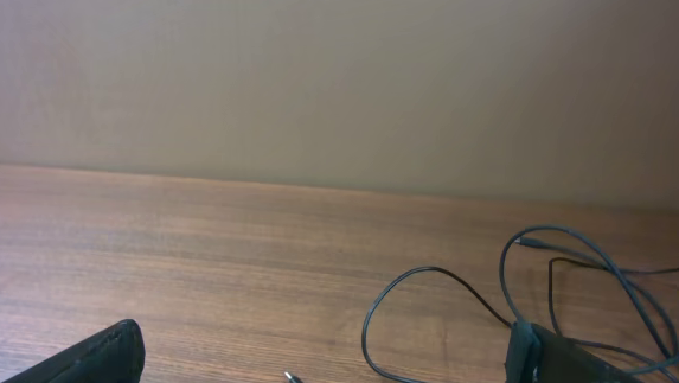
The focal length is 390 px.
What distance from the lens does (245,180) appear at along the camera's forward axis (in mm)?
664

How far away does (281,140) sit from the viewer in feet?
2.064

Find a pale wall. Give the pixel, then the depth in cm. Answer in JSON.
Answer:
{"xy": [335, 69], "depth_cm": 57.4}

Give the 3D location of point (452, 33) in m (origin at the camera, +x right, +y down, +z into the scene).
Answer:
(0.157, -0.220, 0.543)

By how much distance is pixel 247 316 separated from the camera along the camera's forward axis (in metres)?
0.360

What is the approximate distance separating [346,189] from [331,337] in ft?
1.128

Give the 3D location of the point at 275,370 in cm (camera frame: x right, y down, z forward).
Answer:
(-5.2, 14.4, 30.5)

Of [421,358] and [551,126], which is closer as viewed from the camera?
[421,358]

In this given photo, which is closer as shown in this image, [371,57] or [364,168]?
[371,57]

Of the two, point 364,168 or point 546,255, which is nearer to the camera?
point 546,255

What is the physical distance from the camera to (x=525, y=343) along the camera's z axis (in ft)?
0.295

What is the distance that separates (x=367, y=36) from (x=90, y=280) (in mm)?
464

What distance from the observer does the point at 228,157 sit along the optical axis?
64.9 centimetres

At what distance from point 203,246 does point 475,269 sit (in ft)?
1.068

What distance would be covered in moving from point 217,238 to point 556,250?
43.0 cm

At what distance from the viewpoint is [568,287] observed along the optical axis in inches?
16.53

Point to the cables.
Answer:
[597,297]

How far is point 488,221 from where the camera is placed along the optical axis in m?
0.557

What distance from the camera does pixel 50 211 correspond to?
52.9 centimetres
